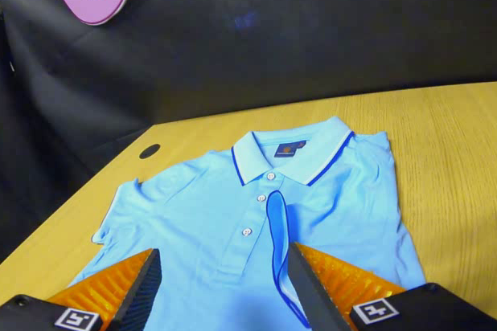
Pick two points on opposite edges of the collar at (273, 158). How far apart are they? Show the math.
True span ≈ 14.8 cm
Edges: (234, 166), (342, 147)
Span in the image = √((342 − 234)² + (166 − 147)²) = 110 px
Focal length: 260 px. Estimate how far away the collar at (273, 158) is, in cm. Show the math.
Distance from the camera = focal length × true span / span in the image = 260 × 14.8 / 110 = 35.0 cm
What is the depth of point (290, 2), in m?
0.332
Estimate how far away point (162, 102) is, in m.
0.593
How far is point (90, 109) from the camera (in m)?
0.704
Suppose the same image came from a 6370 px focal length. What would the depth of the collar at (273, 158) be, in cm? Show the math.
Distance from the camera = focal length × true span / span in the image = 6370 × 14.8 / 110 = 857.1 cm
